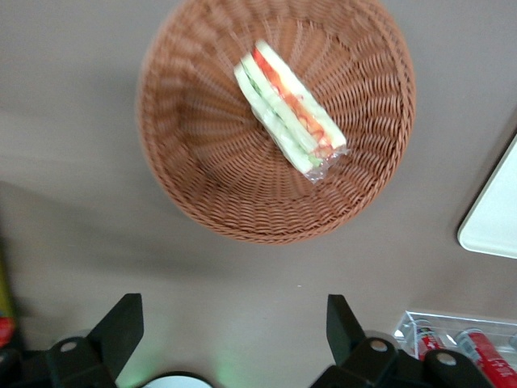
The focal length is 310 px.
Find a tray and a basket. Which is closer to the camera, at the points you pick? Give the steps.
Tray: at (492, 218), depth: about 46.2 cm
Basket: at (203, 186), depth: about 38.9 cm
Comparison: 38.9 < 46.2
Closer: basket
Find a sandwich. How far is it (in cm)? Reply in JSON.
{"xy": [288, 113], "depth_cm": 28.6}
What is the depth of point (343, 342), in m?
0.117
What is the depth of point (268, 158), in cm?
38.5
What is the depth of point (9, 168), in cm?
39.1
